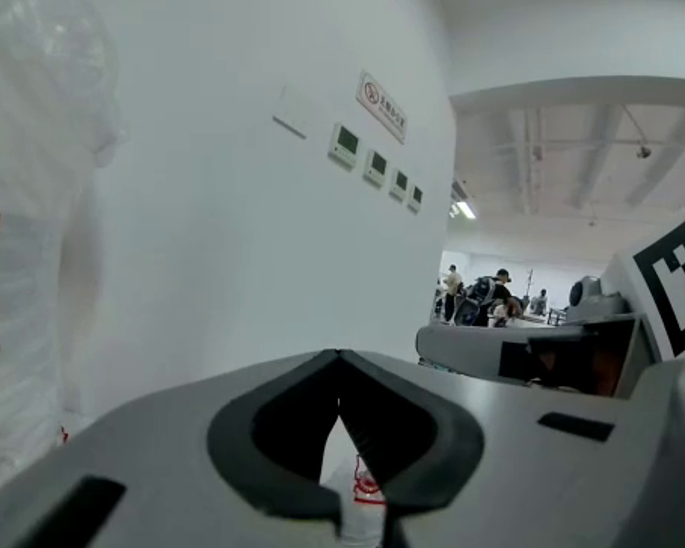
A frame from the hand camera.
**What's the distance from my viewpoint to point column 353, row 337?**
Measured from the camera, point column 353, row 337 is 686 mm away.

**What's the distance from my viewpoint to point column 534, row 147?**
Measured from the camera, point column 534, row 147 is 2497 mm away.

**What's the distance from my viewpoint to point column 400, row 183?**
Measured from the camera, point column 400, row 183 is 714 mm away.

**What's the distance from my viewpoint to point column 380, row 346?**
Measured from the camera, point column 380, row 346 is 817 mm away.

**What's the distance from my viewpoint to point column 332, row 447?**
Measured from the camera, point column 332, row 447 is 719 mm away.

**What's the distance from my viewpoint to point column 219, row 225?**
Measured from the camera, point column 219, row 225 is 354 mm away.

